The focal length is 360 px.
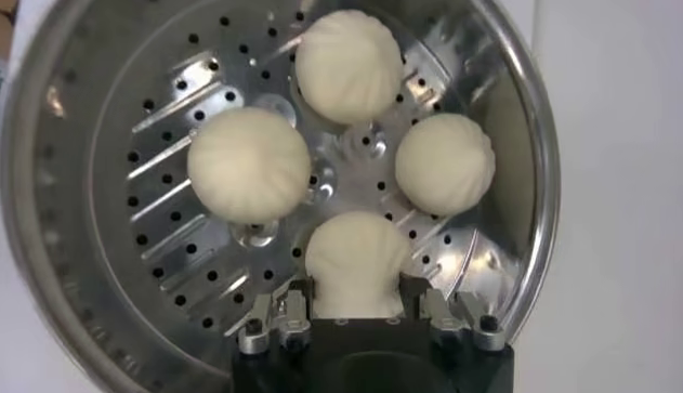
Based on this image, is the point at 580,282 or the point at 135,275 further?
the point at 580,282

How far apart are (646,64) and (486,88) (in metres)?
0.425

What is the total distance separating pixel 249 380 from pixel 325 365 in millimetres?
28

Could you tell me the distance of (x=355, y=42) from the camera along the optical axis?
0.755 ft

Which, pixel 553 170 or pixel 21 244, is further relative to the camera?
pixel 553 170

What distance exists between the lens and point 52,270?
0.159m

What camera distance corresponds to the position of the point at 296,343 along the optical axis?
0.144m

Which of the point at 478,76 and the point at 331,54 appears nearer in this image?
the point at 331,54

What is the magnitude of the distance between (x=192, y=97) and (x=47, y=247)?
127 mm

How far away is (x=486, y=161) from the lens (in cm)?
23.9

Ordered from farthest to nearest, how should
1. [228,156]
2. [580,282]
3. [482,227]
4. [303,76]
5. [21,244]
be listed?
[580,282]
[482,227]
[303,76]
[228,156]
[21,244]

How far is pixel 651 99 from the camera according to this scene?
1.674 ft

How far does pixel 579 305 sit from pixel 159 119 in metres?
0.537

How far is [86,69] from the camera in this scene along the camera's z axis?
19.5 centimetres

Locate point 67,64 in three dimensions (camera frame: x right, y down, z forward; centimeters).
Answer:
(-13.7, -6.6, 17.8)

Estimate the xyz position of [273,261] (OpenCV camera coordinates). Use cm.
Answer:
(-4.9, 4.6, 25.4)

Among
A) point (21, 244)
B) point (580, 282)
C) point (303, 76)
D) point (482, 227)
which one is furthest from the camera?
point (580, 282)

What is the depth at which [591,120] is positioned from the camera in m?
0.483

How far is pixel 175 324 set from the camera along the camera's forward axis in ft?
0.763

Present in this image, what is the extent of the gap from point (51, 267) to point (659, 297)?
0.690 metres

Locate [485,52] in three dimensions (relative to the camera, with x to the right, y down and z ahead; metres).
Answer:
(0.101, -0.101, 0.250)

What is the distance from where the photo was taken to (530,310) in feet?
0.739

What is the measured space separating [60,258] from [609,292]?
606mm
